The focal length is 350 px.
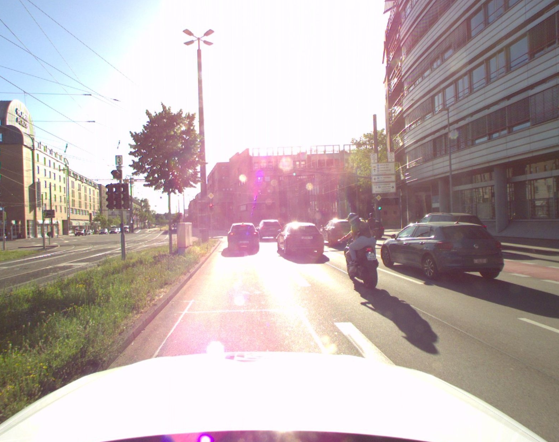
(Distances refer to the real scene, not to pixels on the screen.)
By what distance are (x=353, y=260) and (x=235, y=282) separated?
9.39 feet

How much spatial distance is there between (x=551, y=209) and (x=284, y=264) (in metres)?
15.8

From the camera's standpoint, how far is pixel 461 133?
24.5 m

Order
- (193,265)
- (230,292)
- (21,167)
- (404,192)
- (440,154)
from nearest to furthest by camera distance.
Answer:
(230,292)
(193,265)
(440,154)
(404,192)
(21,167)

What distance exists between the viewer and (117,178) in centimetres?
1398

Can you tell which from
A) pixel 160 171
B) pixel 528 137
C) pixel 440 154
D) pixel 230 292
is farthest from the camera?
pixel 440 154

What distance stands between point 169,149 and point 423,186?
101ft

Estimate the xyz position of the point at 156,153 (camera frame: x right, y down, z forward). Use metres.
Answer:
(-4.55, -2.43, 12.23)

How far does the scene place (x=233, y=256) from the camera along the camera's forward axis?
15068 mm

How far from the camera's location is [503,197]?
21.4 meters

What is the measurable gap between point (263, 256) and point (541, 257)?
33.7ft

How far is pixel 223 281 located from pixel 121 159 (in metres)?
8.70

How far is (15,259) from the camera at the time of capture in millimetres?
18537

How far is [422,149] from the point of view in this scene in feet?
97.2

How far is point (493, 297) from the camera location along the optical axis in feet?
22.8

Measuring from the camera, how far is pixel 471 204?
83.6ft

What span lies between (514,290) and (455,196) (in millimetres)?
21869

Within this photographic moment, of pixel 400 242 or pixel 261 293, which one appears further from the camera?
pixel 400 242

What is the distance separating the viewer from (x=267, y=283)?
8.43m

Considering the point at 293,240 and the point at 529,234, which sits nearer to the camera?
the point at 293,240

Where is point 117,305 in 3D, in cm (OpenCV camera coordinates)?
(-276, 141, 558)

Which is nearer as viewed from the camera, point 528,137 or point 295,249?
point 295,249

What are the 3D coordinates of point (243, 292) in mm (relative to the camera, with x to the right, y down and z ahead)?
(-832, 1534, 7437)
